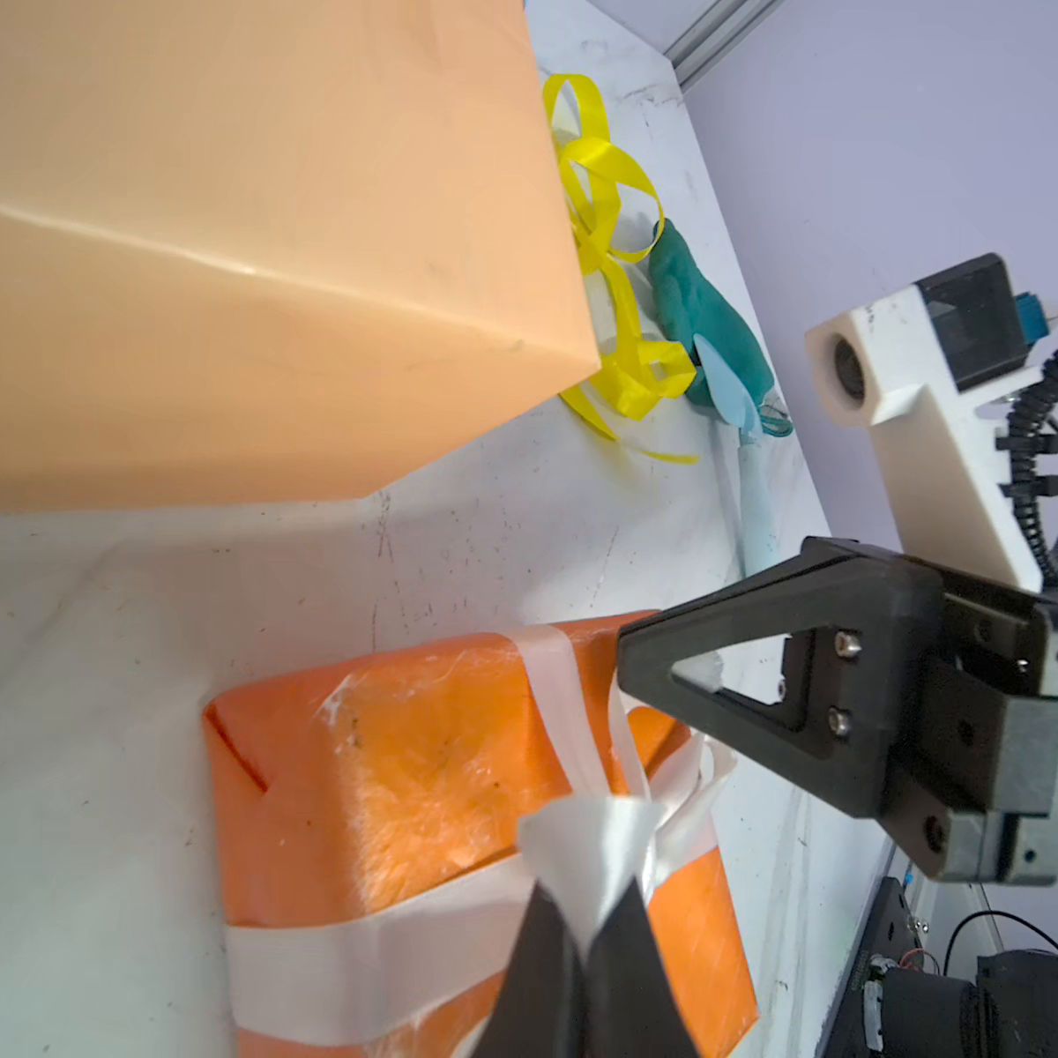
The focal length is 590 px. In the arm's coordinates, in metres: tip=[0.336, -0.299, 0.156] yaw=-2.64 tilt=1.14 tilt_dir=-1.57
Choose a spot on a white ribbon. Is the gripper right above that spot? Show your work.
White ribbon: pixel (327, 986)
Where the gripper would land: (403, 851)
Gap right in the picture ≈ -0.007 m
Gap up in the picture ≈ -0.023 m
Picture right, in the arm's axes = (cos(yaw), sin(yaw)) = (cos(-2.64), sin(-2.64)) = (-0.877, -0.481)
Picture up, in the arm's axes = (-sin(yaw), cos(yaw)) = (0.481, -0.877)
Move = gap right · picture right + gap up · picture up = -0.007 · (-0.877, -0.481) + (-0.023) · (0.481, -0.877) = (-0.005, 0.024) m
Goal = tip + move = (0.336, -0.299) + (-0.005, 0.024) = (0.331, -0.275) m
Length of the move = √((-0.005)² + 0.024²) = 0.025 m
Lined up (within 0.02 m)? 0.025 ≥ 0.02, so no
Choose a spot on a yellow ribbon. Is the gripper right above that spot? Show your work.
Yellow ribbon: pixel (656, 361)
Where the gripper would land: (403, 851)
Gap right in the picture ≈ 0.182 m
Gap up in the picture ≈ 0.273 m
Picture right, in the arm's axes = (cos(yaw), sin(yaw)) = (cos(-2.64), sin(-2.64)) = (-0.877, -0.481)
Picture up, in the arm's axes = (-sin(yaw), cos(yaw)) = (0.481, -0.877)
Move = gap right · picture right + gap up · picture up = 0.182 · (-0.877, -0.481) + 0.273 · (0.481, -0.877) = (-0.028, -0.327) m
Goal = tip + move = (0.336, -0.299) + (-0.028, -0.327) = (0.308, -0.626) m
Length of the move = √((-0.028)² + (-0.327)²) = 0.328 m
Lined up (within 0.02 m)? 0.328 ≥ 0.02, so no
